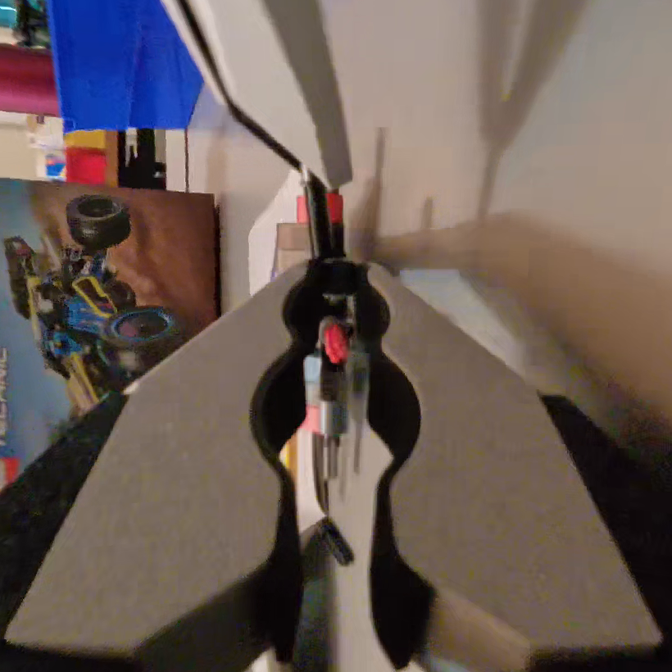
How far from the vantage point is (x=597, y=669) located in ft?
0.204

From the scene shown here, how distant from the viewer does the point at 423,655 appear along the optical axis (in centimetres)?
7.3

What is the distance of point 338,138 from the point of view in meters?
0.122

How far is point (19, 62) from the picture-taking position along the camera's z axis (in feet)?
1.986

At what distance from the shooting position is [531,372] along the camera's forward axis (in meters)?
0.127

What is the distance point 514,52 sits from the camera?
0.132 metres

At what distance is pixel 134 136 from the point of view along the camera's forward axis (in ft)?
7.218

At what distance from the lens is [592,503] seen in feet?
0.260

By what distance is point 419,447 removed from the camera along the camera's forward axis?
0.286ft
